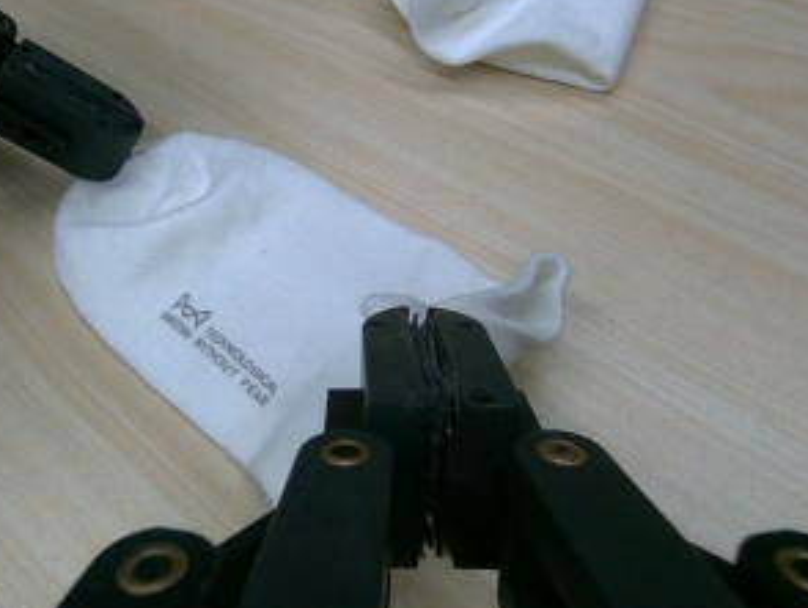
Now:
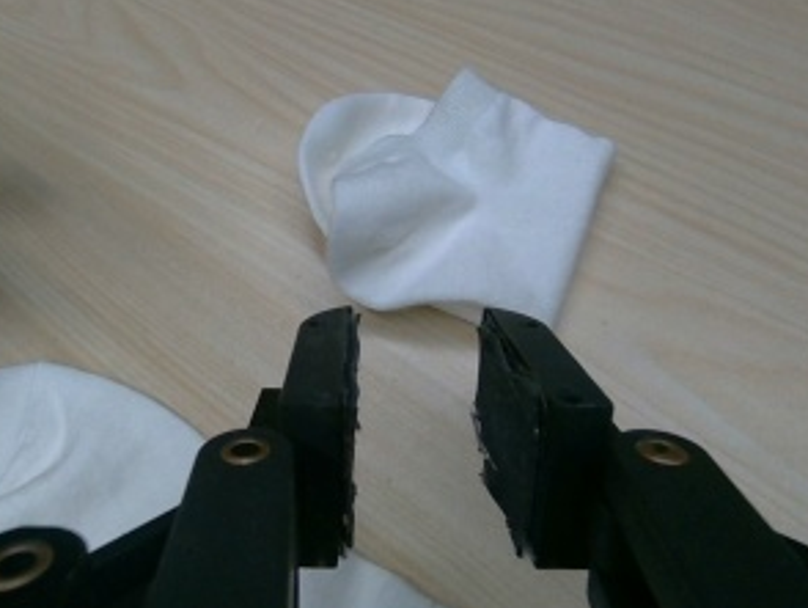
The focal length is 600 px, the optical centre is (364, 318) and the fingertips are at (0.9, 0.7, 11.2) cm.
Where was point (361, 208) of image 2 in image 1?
out of view
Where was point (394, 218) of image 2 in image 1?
out of view
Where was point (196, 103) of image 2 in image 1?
out of view
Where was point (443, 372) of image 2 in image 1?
[518, 118]
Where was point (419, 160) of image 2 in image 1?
out of view
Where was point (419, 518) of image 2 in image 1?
[505, 224]
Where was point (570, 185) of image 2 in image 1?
out of view
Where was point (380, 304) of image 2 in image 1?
[457, 58]
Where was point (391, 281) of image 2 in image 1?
[467, 39]
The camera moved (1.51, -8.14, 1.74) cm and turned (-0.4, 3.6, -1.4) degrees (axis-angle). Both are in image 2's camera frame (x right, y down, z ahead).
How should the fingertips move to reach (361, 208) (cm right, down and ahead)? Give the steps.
Same point in image 1: out of view, so can't triangulate
Depth by eye: about 17.2 cm
Right of the camera = (x - centre x) * depth / focal length = (361 - 364) * 17.2 / 600 = -0.1 cm
Down from the camera = (y - centre y) * depth / focal length = (208 - 318) * 17.2 / 600 = -3.2 cm
Offset = (right, down, depth) - fingertips = (-0.1, -3.2, 17.2) - (0.9, 0.7, 11.2) = (-1.0, -3.9, 6.0) cm
If I closed now, would that point be between the fingertips? no
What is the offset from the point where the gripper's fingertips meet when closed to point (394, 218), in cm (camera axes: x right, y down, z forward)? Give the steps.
Same point in image 1: out of view, so can't triangulate
Depth by eye: about 17.8 cm
Right of the camera = (x - centre x) * depth / focal length = (394 - 364) * 17.8 / 600 = 0.9 cm
Down from the camera = (y - centre y) * depth / focal length = (218 - 318) * 17.8 / 600 = -3.0 cm
Offset = (right, down, depth) - fingertips = (0.9, -3.0, 17.8) - (0.9, 0.7, 11.2) = (0.0, -3.7, 6.6) cm
If I closed now, would that point be between the fingertips? no
